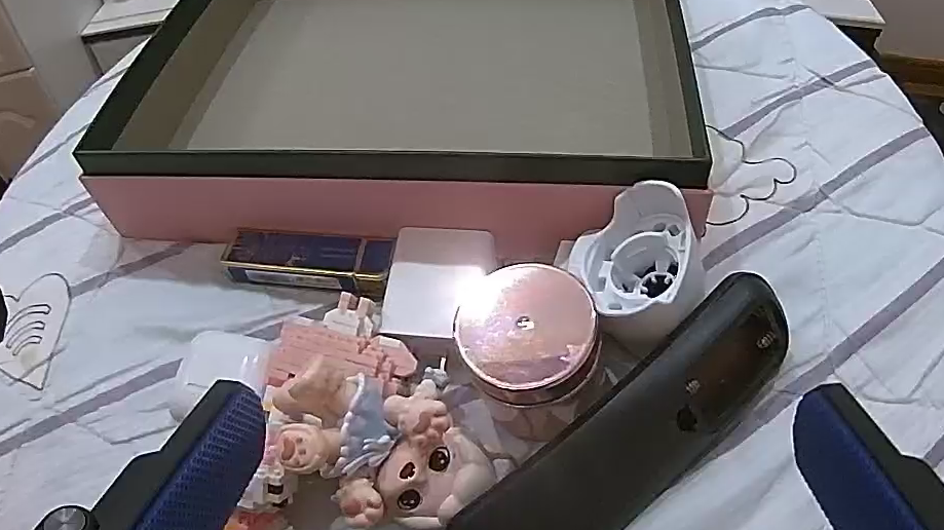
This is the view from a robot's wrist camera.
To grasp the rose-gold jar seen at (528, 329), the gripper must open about 4 cm.
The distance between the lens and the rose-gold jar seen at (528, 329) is 19 cm.
